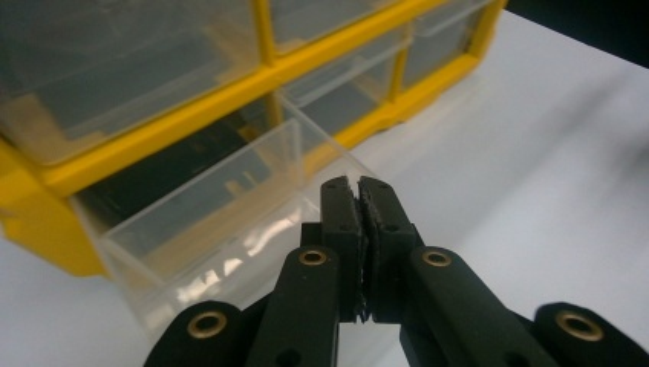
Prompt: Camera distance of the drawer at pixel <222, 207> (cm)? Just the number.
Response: 19.9

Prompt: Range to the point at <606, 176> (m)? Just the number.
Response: 0.290

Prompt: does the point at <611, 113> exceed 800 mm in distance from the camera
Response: no

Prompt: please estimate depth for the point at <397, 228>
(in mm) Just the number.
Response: 80

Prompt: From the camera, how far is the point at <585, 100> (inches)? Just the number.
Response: 13.6

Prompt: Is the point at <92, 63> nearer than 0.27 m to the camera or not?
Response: yes

